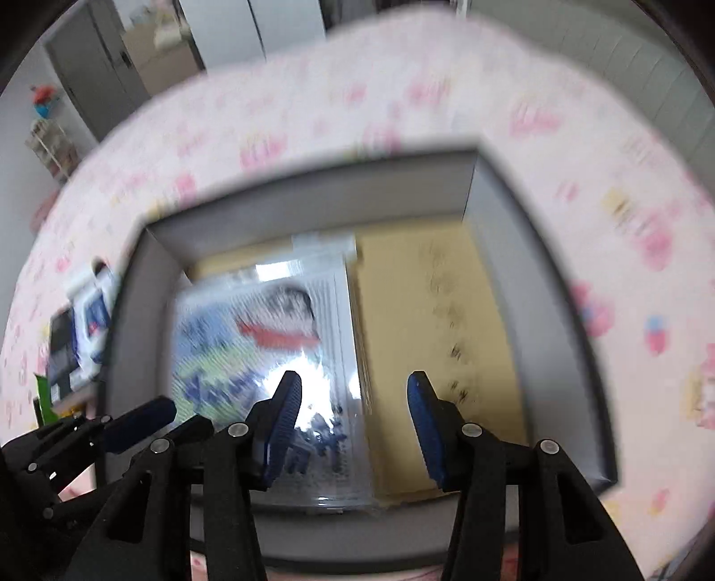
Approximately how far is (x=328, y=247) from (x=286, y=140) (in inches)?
10.76

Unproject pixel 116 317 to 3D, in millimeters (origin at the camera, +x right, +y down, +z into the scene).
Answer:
(-221, 11, 187)

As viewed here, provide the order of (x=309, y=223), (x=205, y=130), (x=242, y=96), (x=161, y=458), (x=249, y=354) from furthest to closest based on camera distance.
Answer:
1. (x=242, y=96)
2. (x=205, y=130)
3. (x=309, y=223)
4. (x=249, y=354)
5. (x=161, y=458)

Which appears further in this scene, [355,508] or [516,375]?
[516,375]

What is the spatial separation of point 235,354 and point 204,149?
0.459 metres

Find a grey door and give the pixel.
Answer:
(103, 58)

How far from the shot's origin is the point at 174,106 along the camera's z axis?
642 millimetres

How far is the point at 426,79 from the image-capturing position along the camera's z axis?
36.1 cm

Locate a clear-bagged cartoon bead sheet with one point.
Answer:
(267,330)

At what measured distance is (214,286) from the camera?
0.812ft

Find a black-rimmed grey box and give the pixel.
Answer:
(536,277)

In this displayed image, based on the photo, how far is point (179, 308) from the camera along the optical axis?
246mm

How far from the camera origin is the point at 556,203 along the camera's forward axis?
207 millimetres

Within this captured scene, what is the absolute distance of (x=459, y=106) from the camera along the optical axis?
1.034 feet

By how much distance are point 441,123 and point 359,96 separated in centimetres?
19.7

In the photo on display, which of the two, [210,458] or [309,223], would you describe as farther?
[309,223]

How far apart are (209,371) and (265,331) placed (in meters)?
0.064

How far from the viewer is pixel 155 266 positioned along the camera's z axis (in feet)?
0.824

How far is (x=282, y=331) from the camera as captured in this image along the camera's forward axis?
21.7cm

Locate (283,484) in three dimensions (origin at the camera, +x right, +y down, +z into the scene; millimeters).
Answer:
(-51, 130, 166)
